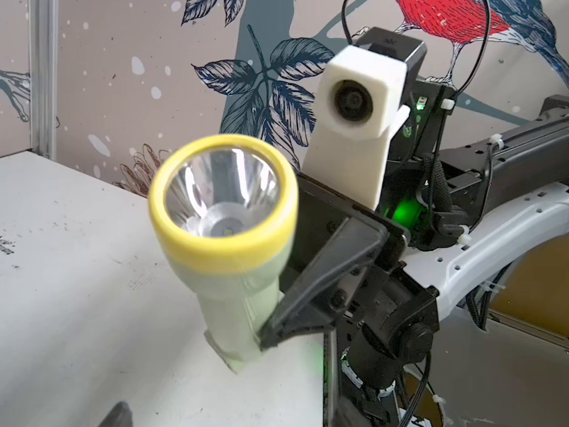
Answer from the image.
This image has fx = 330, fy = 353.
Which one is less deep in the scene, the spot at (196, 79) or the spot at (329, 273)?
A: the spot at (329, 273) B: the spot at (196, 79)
A
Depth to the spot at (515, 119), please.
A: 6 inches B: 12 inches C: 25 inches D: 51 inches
C
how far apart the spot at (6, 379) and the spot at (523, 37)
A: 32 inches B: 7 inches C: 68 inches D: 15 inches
A
